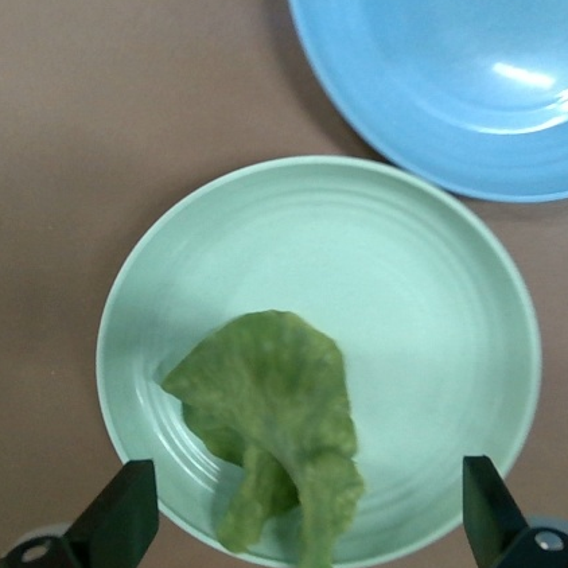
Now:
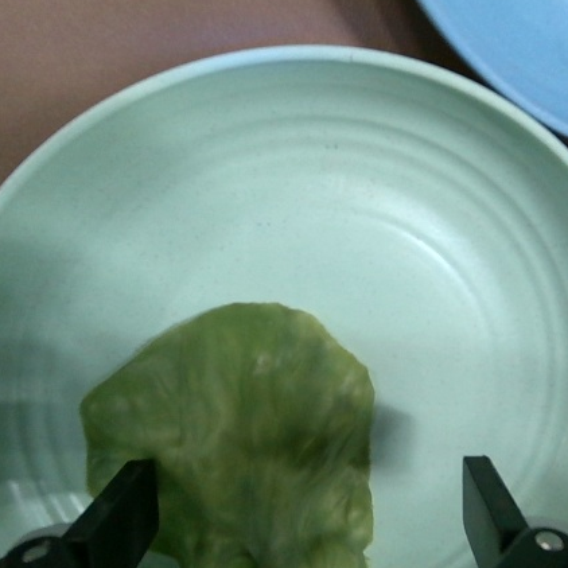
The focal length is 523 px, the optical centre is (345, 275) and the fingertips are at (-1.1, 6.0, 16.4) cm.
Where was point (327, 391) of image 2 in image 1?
[310, 357]
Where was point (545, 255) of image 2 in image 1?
[462, 263]
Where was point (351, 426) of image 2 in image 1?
[330, 379]
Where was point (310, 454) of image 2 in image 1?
[304, 397]
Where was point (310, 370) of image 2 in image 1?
[297, 347]
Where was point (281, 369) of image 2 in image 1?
[280, 348]
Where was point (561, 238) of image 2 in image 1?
[470, 252]
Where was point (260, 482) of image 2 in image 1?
[275, 416]
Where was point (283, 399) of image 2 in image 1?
[283, 366]
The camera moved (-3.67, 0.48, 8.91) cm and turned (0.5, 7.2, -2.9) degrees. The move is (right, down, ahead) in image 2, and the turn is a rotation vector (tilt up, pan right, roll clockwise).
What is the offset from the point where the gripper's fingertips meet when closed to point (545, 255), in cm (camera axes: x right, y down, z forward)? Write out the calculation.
Same point in image 1: (462, 263)
Lens distortion: small
With the camera's turn undone = (462, 263) rotated by (-0.5, -7.2, 2.9) degrees = (395, 272)
Disparity in x = 395 - 545 = -150 px
Pixels from centre = 395 - 345 = 50 px
Depth = (focal length * move right - pixels from centre * move ahead) / disparity = (523 * (-3.67) - 50 * 8.91) / (-150) = (-1919.41 - 445.5) / (-150) = -2364.91 / (-150) = 15.8 cm
Right of the camera = (x - centre x) * depth / focal length = (545 - 345) * 15.8 / 523 = 6.0 cm
Down from the camera = (y - centre y) * depth / focal length = (255 - 275) * 15.8 / 523 = -0.6 cm
From the fingertips = (right, down, depth) - fingertips = (6.0, -0.6, 15.8) - (-1.1, 6.0, 16.4) = (7.1, -6.6, -0.6) cm
Would the fingertips close on that exact spot? no
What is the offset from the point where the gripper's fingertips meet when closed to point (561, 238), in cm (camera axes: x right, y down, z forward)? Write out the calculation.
Same point in image 1: (470, 252)
Lens distortion: small
With the camera's turn undone = (470, 252) rotated by (-0.5, -7.2, 2.9) degrees = (403, 262)
Disparity in x = 403 - 561 = -158 px
Pixels from centre = 403 - 345 = 58 px
Depth = (focal length * move right - pixels from centre * move ahead) / disparity = (523 * (-3.67) - 58 * 8.91) / (-158) = (-1919.41 - 516.78) / (-158) = -2436.19 / (-158) = 15.4 cm
Right of the camera = (x - centre x) * depth / focal length = (561 - 345) * 15.4 / 523 = 6.4 cm
Down from the camera = (y - centre y) * depth / focal length = (238 - 275) * 15.4 / 523 = -1.1 cm
From the fingertips = (right, down, depth) - fingertips = (6.4, -1.1, 15.4) - (-1.1, 6.0, 16.4) = (7.5, -7.1, -1.0) cm
Would the fingertips close on that exact spot? no
